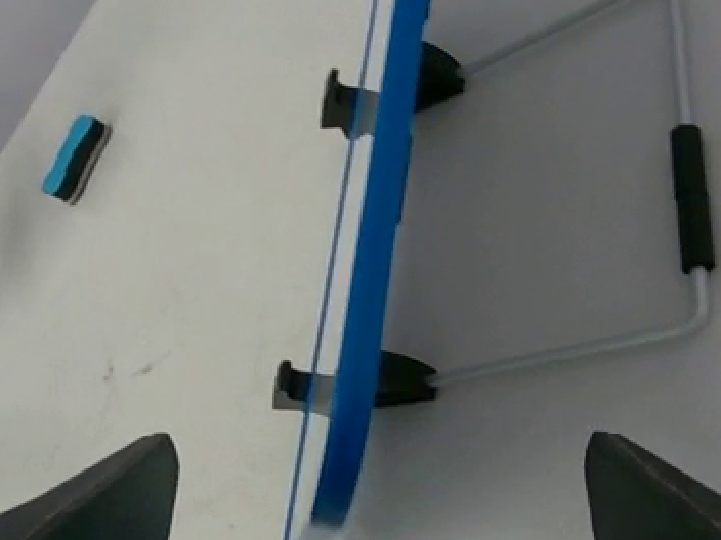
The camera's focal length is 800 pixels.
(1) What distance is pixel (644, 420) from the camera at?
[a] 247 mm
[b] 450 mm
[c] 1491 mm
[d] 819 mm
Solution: a
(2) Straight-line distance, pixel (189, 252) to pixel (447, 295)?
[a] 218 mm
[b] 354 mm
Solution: a
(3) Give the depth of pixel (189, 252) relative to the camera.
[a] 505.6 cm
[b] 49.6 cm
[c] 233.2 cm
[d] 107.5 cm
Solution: b
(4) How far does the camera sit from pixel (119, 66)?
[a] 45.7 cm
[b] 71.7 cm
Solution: b
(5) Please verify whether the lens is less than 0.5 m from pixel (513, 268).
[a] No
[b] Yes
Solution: b
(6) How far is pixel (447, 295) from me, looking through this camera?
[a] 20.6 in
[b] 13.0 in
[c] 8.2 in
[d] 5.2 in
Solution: b
